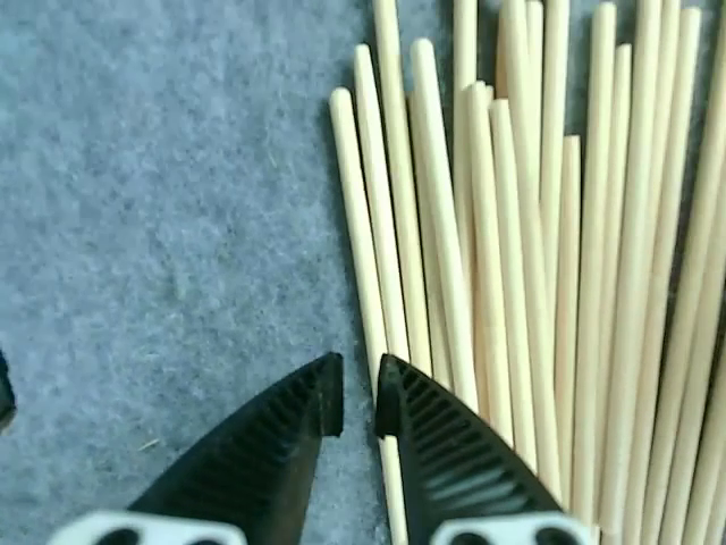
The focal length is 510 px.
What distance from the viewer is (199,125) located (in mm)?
132

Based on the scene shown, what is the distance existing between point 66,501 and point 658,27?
0.202 meters

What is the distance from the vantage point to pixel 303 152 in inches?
5.33

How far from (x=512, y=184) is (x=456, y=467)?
0.250 ft

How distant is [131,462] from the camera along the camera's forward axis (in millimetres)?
137

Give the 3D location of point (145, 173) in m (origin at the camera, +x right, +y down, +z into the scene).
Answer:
(-0.059, -0.026, 0.132)

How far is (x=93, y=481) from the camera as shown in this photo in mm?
137

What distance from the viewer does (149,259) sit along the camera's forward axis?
0.134 metres

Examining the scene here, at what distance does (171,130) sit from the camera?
13.2cm

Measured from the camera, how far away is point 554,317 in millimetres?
145

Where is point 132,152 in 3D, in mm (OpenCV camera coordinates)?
(-62, -31, 131)

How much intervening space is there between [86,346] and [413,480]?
9.6 centimetres

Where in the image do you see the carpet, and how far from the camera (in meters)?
[146, 227], 0.133 meters

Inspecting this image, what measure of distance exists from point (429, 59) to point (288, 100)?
0.124 feet

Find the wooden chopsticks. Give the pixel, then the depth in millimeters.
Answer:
(511, 283), 139 millimeters

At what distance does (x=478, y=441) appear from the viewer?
0.314 ft
